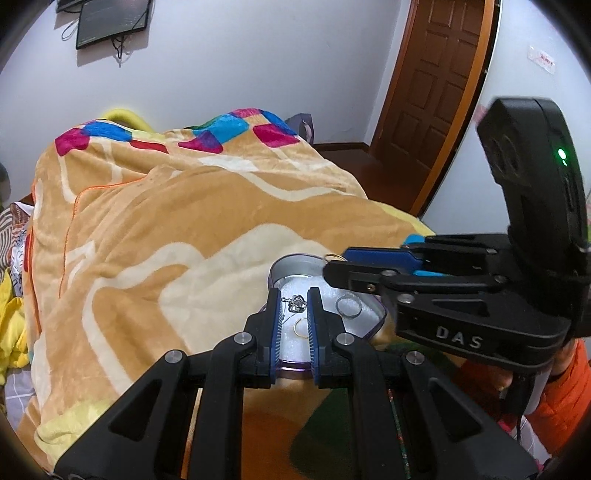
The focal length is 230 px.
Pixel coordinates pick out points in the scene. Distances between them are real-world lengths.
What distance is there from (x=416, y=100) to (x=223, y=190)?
190.4cm

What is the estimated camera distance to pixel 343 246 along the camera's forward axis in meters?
0.245

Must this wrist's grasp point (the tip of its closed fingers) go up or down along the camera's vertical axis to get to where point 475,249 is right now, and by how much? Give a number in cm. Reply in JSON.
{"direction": "up", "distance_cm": 2.7}

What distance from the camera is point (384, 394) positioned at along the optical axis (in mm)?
50

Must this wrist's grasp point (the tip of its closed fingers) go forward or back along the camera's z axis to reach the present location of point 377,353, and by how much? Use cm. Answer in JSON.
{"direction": "back", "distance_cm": 6.0}

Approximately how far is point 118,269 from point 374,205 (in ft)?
1.097

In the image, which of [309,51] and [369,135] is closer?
[309,51]

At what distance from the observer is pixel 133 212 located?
0.208 m

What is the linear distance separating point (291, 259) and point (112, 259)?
18.6 cm

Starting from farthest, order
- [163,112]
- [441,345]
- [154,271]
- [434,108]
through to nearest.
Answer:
[434,108]
[163,112]
[154,271]
[441,345]

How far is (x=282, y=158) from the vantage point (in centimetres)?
56.0

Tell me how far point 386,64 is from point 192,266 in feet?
7.255

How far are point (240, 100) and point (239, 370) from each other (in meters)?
1.477

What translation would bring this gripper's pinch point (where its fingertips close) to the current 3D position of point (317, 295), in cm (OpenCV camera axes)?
(1.1, -0.5, -1.6)

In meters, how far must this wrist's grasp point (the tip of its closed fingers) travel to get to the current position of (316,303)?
0.027

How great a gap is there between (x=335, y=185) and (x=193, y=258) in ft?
1.194

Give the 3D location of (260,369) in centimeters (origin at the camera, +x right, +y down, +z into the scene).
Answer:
(-1.2, 4.4, 6.7)

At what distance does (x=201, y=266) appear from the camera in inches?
7.85

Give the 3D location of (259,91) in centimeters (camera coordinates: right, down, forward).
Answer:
(-23.2, -92.9, 120.6)

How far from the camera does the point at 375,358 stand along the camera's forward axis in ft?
0.218

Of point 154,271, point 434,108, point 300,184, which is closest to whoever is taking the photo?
point 154,271

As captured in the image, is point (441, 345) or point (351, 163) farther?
point (351, 163)

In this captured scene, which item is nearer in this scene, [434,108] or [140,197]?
[140,197]

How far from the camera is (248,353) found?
2.86 inches

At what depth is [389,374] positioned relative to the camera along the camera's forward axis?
6.2 cm

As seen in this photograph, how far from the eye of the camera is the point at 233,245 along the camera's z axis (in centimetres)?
21.9

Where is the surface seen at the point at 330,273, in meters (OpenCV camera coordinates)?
(0.022, 0.023, 0.145)
